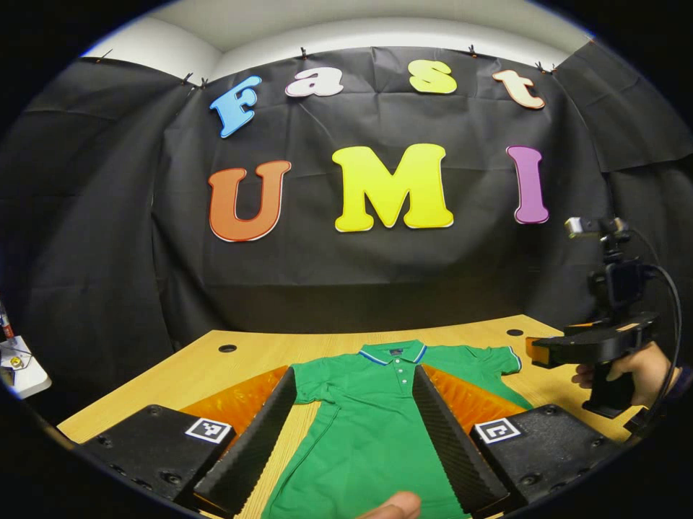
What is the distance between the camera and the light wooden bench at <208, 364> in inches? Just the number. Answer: 17.2
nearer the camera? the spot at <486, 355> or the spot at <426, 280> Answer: spot at <486, 355>
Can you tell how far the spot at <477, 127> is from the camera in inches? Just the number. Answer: 22.2
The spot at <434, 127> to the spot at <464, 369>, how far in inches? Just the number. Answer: 29.6
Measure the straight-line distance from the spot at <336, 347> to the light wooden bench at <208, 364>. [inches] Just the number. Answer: 13.5
